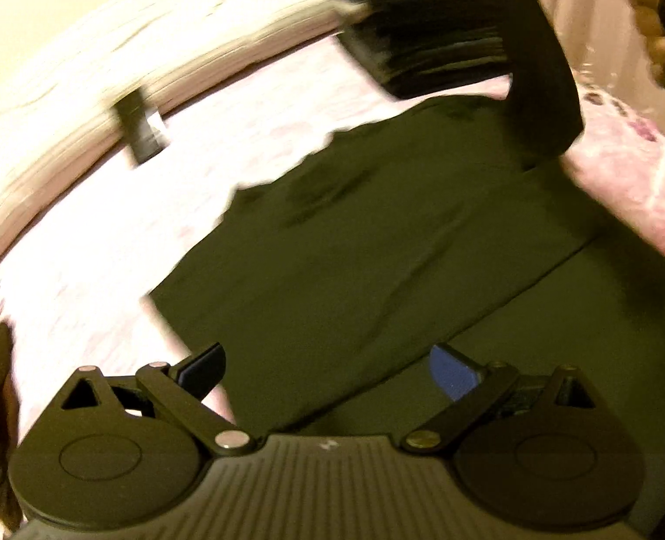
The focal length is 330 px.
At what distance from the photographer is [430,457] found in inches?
2.21

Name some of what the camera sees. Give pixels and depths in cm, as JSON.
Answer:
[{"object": "phone", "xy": [141, 124], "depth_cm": 46.6}, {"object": "shirt", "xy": [356, 268], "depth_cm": 28.8}, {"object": "duvet", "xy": [128, 67], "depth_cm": 47.8}, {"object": "pink blanket", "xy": [93, 260], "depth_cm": 37.4}]

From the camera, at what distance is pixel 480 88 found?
1.357 feet

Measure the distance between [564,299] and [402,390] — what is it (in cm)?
17.2

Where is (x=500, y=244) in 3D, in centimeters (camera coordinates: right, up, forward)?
(15.5, 2.4, 27.2)

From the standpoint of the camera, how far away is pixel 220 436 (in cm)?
6.2

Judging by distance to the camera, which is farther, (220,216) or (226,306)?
(220,216)

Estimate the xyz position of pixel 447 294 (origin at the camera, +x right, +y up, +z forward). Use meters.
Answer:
(0.097, -0.020, 0.262)

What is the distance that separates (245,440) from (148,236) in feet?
1.275

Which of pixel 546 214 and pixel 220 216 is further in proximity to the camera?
pixel 220 216

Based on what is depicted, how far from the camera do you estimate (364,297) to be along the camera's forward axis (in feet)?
0.899

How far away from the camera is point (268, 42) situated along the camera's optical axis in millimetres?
546

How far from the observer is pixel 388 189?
324mm

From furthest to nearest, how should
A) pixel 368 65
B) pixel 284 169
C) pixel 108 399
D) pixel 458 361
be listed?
pixel 368 65 → pixel 284 169 → pixel 458 361 → pixel 108 399

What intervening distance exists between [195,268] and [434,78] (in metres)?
0.432

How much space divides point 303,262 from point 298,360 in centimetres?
9.2

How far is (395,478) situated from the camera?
5.0 cm

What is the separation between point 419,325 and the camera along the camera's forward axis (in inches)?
9.98
